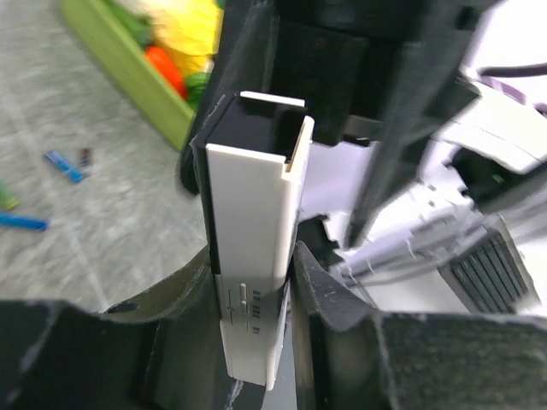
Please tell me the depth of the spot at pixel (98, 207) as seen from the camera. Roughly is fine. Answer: about 0.39 meters
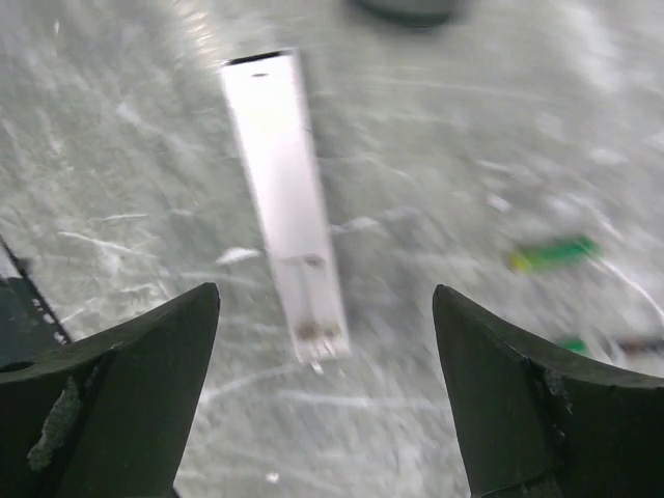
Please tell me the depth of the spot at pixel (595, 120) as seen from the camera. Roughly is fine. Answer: about 0.19 meters
